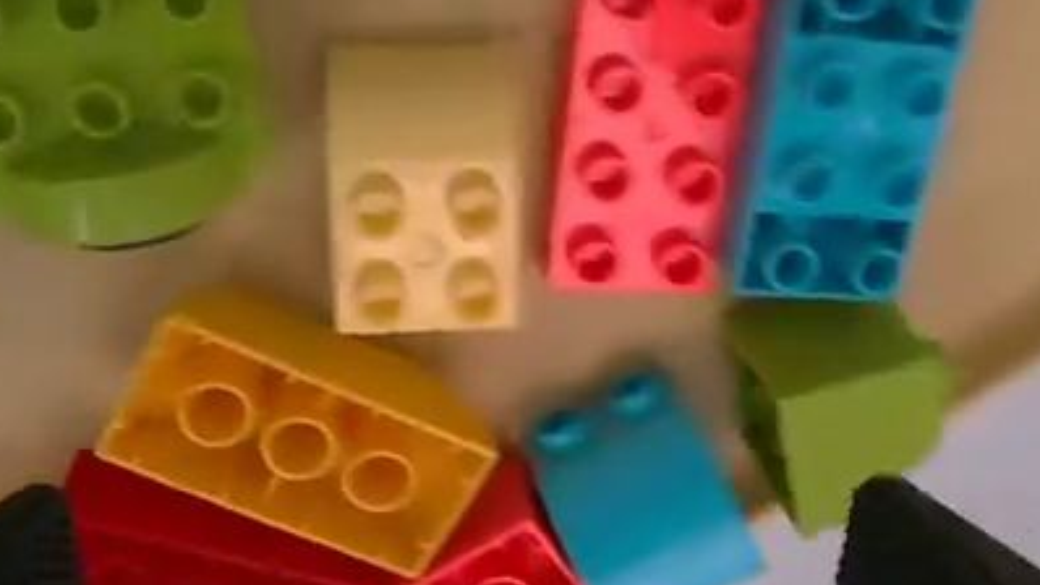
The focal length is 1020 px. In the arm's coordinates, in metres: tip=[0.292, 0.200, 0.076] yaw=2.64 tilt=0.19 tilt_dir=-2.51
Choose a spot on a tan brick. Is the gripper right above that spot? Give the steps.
Tan brick: at (424, 189)
Where the gripper would land: (427, 236)
Error right in the image ≈ 0.000 m
Error up in the image ≈ 0.008 m
Image right, in the arm's axes = (cos(yaw), sin(yaw)) = (cos(2.64), sin(2.64)) = (-0.877, 0.481)
Image up, in the arm's axes = (-sin(yaw), cos(yaw)) = (-0.481, -0.877)
Move = error right × image right + error up × image up = 0.000 × (-0.877, 0.481) + 0.008 × (-0.481, -0.877) = (-0.004, -0.007) m
Goal = tip + move = (0.292, 0.200) + (-0.004, -0.007) = (0.288, 0.193) m
Distance to move = √((-0.004)² + (-0.007)²) = 0.008 m
Lined up (within 0.02 m)? 0.008 < 0.02, so yes
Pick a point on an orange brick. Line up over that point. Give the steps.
Orange brick: at (299, 432)
Where the gripper would land: (427, 236)
Error right in the image ≈ -0.024 m
Error up in the image ≈ -0.042 m
Image right, in the arm's axes = (cos(yaw), sin(yaw)) = (cos(2.64), sin(2.64)) = (-0.877, 0.481)
Image up, in the arm's axes = (-sin(yaw), cos(yaw)) = (-0.481, -0.877)
Move = error right × image right + error up × image up = -0.024 × (-0.877, 0.481) + (-0.042) × (-0.481, -0.877) = (0.041, 0.025) m
Goal = tip + move = (0.292, 0.200) + (0.041, 0.025) = (0.333, 0.225) m
Distance to move = √(0.041² + 0.025²) = 0.048 m
Lined up before moving (within 0.02 m)? 0.048 ≥ 0.02, so no
